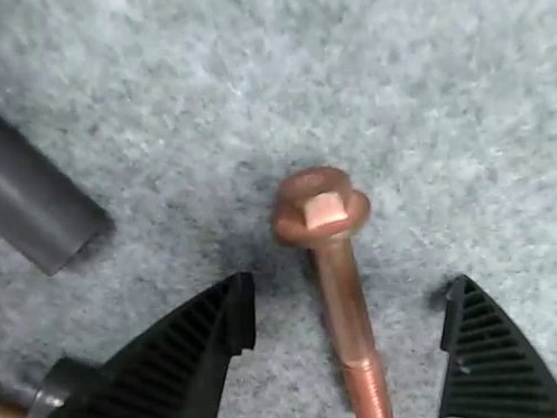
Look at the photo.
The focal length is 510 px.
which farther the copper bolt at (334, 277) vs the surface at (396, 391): the surface at (396, 391)
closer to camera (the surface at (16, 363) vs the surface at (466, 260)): the surface at (466, 260)
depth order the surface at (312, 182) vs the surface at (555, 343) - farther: the surface at (555, 343)
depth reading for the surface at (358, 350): 11.3 cm
